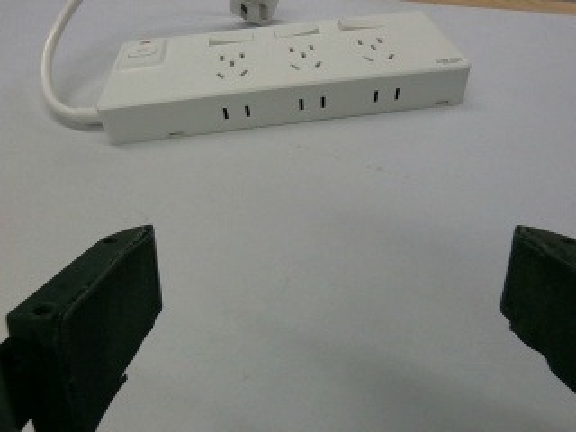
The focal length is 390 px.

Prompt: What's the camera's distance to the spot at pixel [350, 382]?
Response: Roughly 5.1 inches.

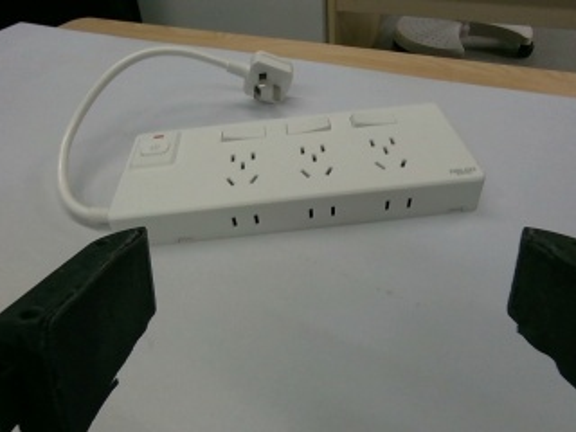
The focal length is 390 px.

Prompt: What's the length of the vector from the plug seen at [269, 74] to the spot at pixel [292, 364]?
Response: Roughly 9.2 inches.

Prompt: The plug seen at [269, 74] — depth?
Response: Roughly 12.5 inches.

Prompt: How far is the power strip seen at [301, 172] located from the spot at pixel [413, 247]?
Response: Roughly 3.0 inches.

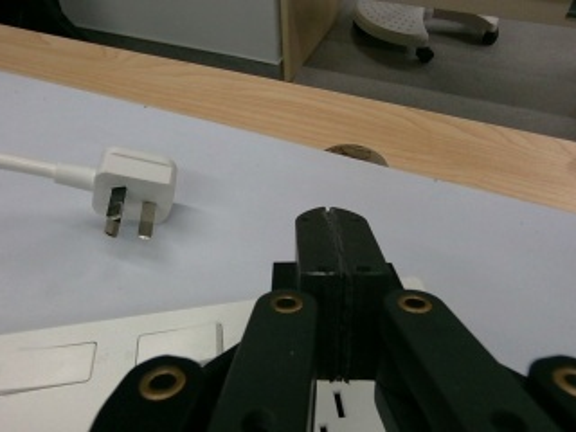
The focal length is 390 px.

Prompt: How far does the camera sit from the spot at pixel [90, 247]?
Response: Roughly 7.8 inches.

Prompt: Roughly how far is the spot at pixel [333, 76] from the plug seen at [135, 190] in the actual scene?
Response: Roughly 58.1 inches.

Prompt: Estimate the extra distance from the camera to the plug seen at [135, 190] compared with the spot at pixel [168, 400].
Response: Roughly 5.2 inches.

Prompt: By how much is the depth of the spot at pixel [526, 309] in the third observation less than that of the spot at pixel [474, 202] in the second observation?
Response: 2.2 inches.

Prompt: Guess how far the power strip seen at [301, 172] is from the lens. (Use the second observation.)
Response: Roughly 9.1 inches.

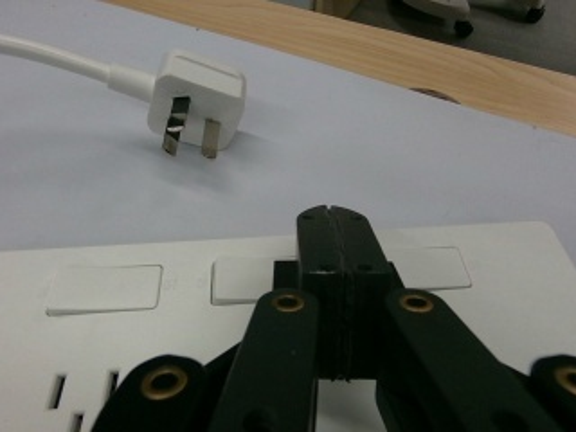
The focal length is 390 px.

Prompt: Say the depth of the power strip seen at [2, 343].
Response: Roughly 3.9 inches.

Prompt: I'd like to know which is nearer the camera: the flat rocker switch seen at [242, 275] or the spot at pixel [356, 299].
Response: The spot at pixel [356, 299].

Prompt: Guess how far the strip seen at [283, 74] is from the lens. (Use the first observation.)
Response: Roughly 8.9 inches.

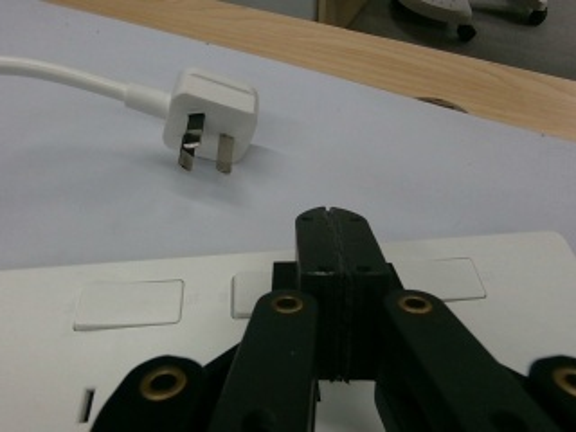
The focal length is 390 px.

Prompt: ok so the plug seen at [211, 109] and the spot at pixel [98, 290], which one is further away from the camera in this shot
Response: The plug seen at [211, 109].

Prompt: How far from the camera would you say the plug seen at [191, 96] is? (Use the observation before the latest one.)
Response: Roughly 6.1 inches.

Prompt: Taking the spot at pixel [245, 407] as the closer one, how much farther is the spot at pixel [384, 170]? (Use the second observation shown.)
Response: Roughly 2.5 inches.

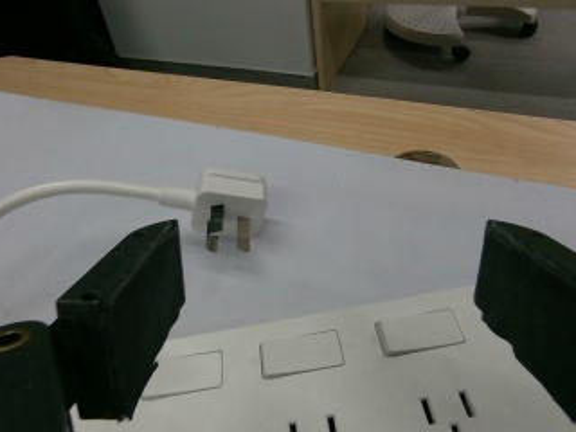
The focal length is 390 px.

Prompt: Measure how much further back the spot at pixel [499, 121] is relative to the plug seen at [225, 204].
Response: Roughly 3.9 inches.

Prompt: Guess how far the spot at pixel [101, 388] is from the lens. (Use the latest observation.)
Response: Roughly 2.7 inches.

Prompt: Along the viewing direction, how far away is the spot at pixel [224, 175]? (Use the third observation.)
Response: Roughly 9.1 inches.

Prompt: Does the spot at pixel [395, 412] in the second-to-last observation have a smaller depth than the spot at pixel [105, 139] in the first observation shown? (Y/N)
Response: Y.

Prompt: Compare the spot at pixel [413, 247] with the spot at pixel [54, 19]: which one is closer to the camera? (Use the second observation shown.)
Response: The spot at pixel [413, 247].

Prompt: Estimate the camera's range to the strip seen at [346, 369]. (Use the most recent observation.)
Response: Roughly 5.4 inches.

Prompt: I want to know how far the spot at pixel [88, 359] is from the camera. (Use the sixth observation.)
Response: Roughly 2.6 inches.

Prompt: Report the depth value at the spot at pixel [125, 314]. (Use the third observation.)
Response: Roughly 6.8 inches.

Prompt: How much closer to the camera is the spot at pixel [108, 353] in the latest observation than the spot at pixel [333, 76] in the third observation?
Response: 57.9 inches.

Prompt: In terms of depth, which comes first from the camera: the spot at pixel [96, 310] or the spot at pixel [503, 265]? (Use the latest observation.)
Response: The spot at pixel [96, 310].

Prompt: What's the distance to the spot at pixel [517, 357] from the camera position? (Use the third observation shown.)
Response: Roughly 6.1 inches.

